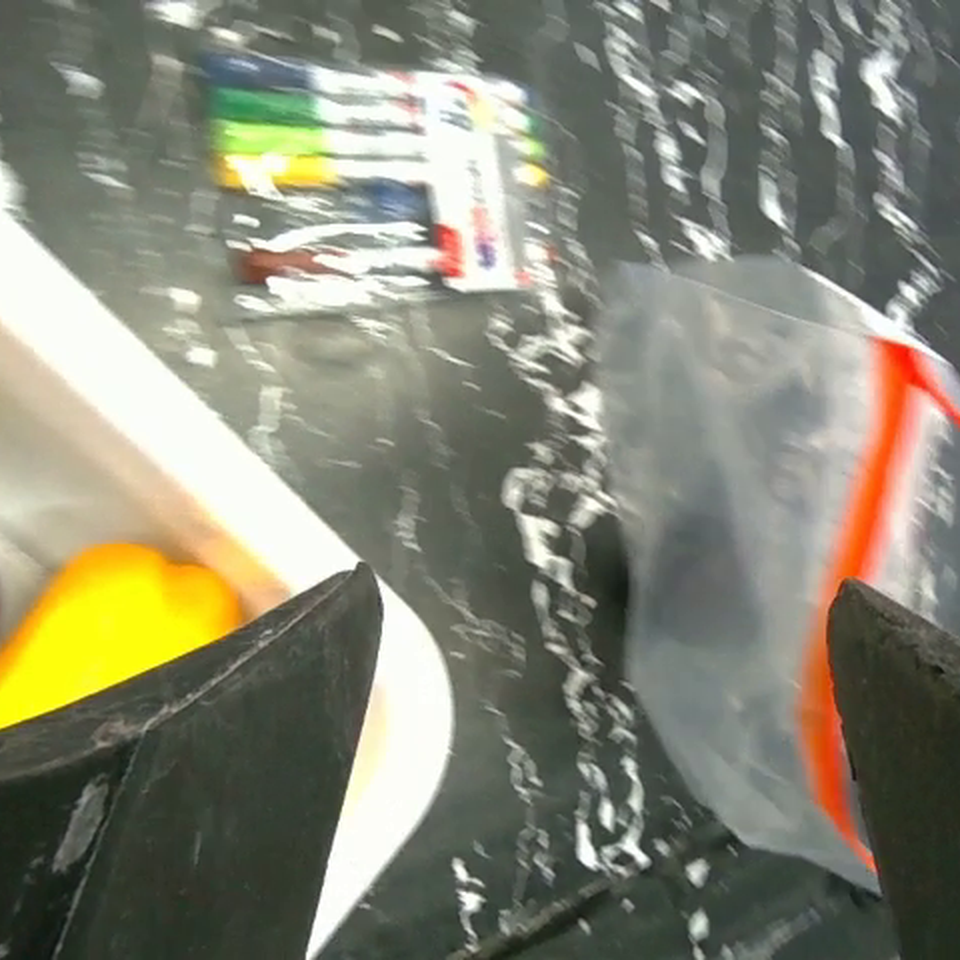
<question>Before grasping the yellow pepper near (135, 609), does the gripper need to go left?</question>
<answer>Yes</answer>
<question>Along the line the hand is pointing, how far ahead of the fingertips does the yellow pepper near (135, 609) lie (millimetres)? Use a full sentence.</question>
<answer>Moving straight along its axis, the tool tip reaches the level of the yellow pepper near (135, 609) after 60 millimetres.</answer>
